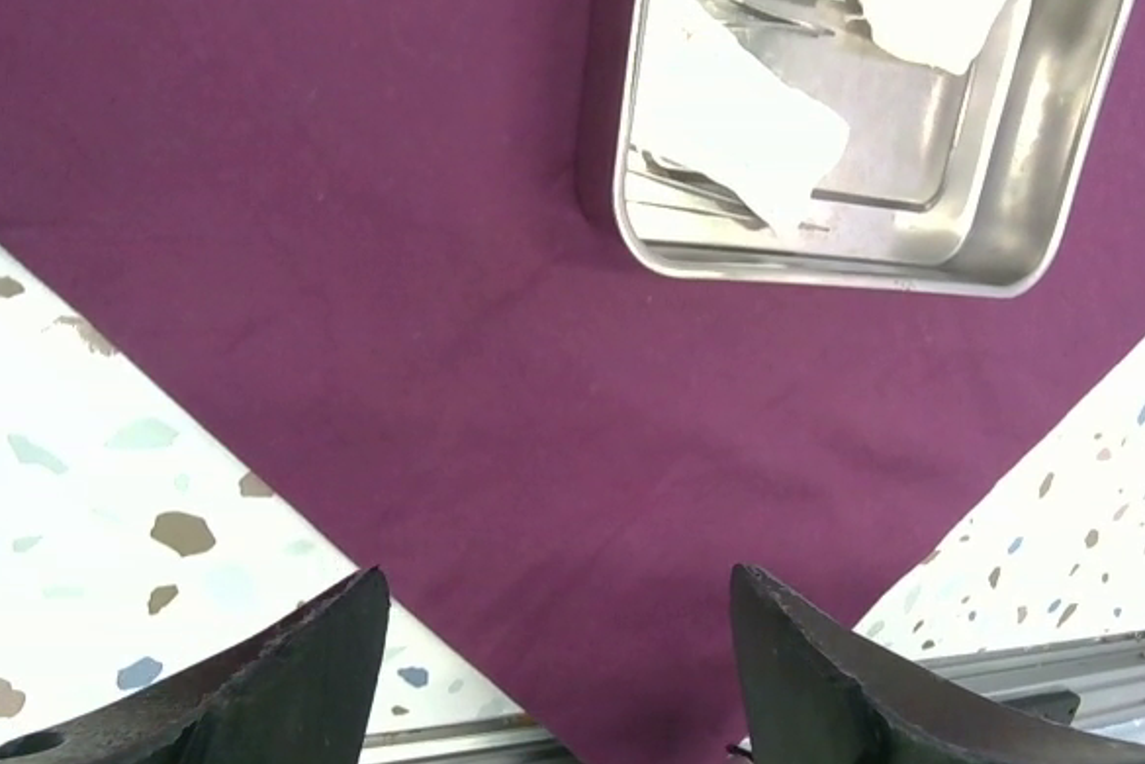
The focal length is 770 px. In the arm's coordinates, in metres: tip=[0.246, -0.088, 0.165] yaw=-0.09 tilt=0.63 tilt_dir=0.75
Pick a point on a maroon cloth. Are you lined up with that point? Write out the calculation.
Maroon cloth: at (290, 183)
Where the gripper would land, going straight down: (387, 370)
Offset right in the image ≈ -0.025 m
Offset up in the image ≈ 0.065 m
Image right, in the arm's axes = (cos(yaw), sin(yaw)) = (cos(-0.09), sin(-0.09)) = (0.996, -0.090)
Image up, in the arm's axes = (-sin(yaw), cos(yaw)) = (0.090, 0.996)
Move = offset right × image right + offset up × image up = -0.025 × (0.996, -0.090) + 0.065 × (0.090, 0.996) = (-0.019, 0.067) m
New position = tip + move = (0.246, -0.088) + (-0.019, 0.067) = (0.227, -0.021) m
Distance to move = √((-0.019)² + 0.067²) = 0.070 m
Lined up (within 0.02 m)? 0.070 ≥ 0.02, so no
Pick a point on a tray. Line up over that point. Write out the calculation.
Tray: at (948, 192)
Where the gripper would land, going straight down: (387, 370)
Offset right in the image ≈ 0.275 m
Offset up in the image ≈ 0.057 m
Image right, in the arm's axes = (cos(yaw), sin(yaw)) = (cos(-0.09), sin(-0.09)) = (0.996, -0.090)
Image up, in the arm's axes = (-sin(yaw), cos(yaw)) = (0.090, 0.996)
Move = offset right × image right + offset up × image up = 0.275 × (0.996, -0.090) + 0.057 × (0.090, 0.996) = (0.279, 0.032) m
New position = tip + move = (0.246, -0.088) + (0.279, 0.032) = (0.525, -0.056) m
Distance to move = √(0.279² + 0.032²) = 0.281 m
Lined up before the move (within 0.02 m)? 0.281 ≥ 0.02, so no
